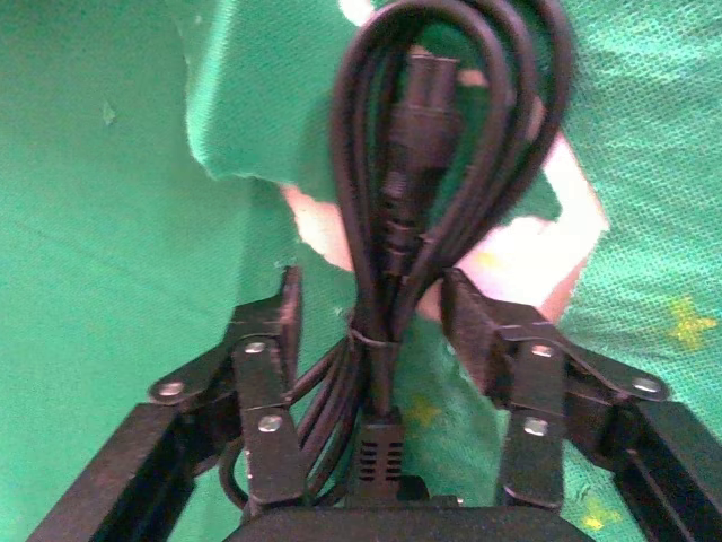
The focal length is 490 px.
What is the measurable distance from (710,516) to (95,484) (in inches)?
4.00

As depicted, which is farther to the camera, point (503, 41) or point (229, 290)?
point (229, 290)

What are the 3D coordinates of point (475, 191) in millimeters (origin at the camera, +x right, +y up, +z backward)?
(31, 22, -137)

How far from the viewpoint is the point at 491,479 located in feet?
0.597

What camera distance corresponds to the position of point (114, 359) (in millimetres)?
242

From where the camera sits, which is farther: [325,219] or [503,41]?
[325,219]

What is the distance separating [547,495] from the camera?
3.11 inches

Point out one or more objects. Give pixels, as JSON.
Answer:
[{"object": "bundled power cord", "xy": [430, 148]}]

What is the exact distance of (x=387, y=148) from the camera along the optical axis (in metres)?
0.145

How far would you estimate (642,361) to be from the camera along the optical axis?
0.488 ft

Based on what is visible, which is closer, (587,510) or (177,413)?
(177,413)

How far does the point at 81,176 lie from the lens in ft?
0.695

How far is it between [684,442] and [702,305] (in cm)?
6.3

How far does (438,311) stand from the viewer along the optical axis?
0.170 m

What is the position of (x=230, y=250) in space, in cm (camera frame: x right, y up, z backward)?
(-5.3, 0.8, -19.6)

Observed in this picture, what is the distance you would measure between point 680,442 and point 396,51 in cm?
11.5

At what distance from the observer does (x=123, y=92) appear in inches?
7.51

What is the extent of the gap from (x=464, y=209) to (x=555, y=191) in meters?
0.029
